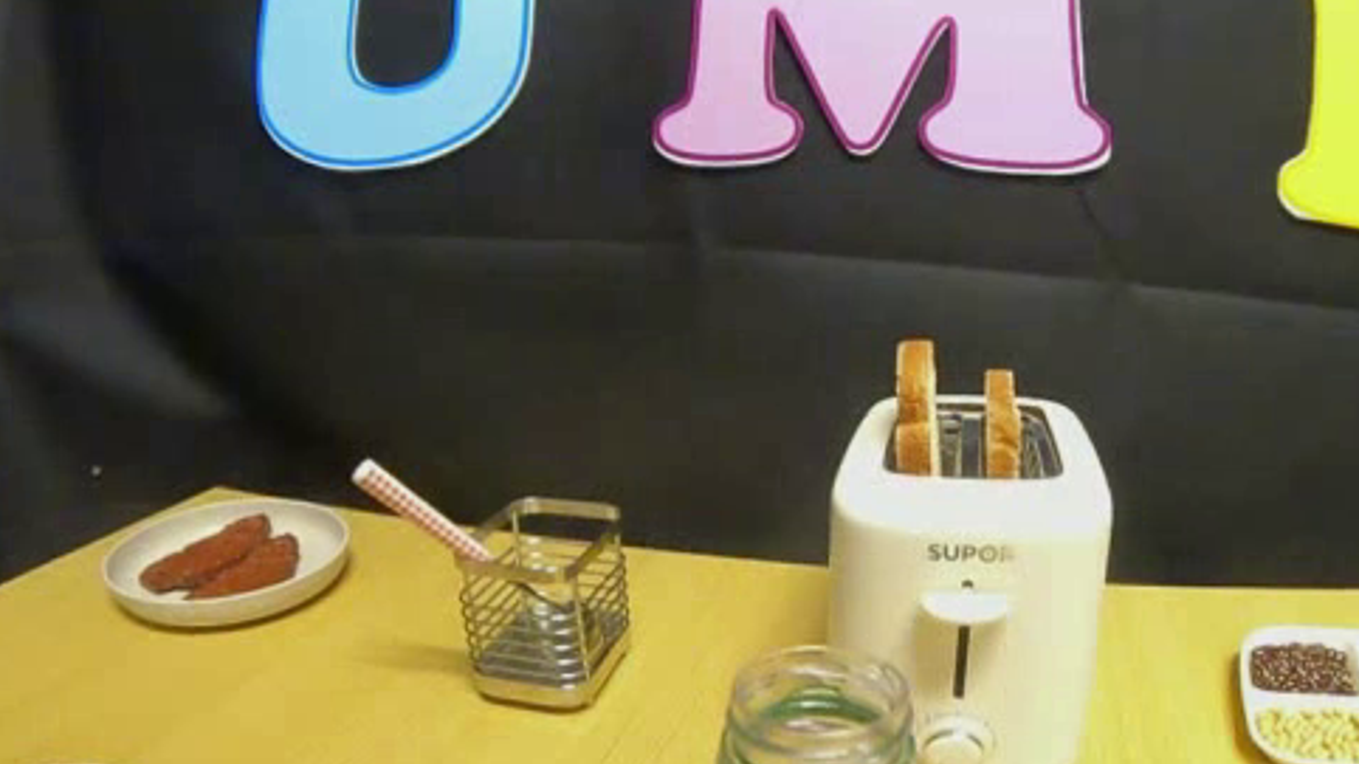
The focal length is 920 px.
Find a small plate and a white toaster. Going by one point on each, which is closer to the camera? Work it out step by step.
Small plate: pixel (297, 520), depth ≈ 68.1 cm
White toaster: pixel (962, 556), depth ≈ 35.6 cm
Compare the depths: 35.6 < 68.1
Closer: white toaster
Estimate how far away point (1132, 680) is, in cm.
48.2
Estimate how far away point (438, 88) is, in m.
0.679
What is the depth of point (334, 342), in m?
0.763
